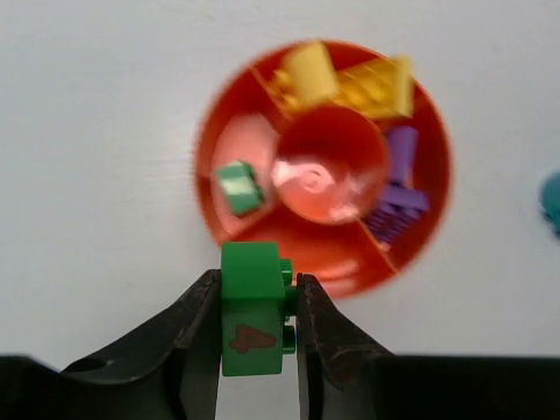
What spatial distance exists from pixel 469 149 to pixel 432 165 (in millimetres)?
103

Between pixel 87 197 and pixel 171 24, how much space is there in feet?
0.49

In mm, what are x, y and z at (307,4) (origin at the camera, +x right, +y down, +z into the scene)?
(22, -161, 360)

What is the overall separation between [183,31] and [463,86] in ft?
0.74

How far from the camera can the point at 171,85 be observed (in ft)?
1.16

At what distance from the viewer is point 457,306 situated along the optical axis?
13.85 inches

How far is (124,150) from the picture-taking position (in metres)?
0.35

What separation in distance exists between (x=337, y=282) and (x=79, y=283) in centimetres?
20.2

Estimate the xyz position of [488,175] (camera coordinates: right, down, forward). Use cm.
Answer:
(16.4, -2.7, 35.7)

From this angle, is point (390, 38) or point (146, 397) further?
point (390, 38)

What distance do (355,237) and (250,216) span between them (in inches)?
2.63

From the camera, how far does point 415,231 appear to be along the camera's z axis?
0.27m

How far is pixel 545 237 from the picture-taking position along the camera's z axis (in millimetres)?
356

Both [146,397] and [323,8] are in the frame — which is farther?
[323,8]

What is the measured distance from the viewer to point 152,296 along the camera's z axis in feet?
1.14

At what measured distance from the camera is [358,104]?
0.27 metres

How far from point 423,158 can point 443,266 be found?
113 mm

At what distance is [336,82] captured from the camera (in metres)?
0.26

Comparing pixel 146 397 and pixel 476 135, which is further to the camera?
pixel 476 135

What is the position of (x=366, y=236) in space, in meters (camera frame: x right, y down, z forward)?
(0.049, 0.015, 0.258)

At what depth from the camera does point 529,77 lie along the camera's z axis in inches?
14.25
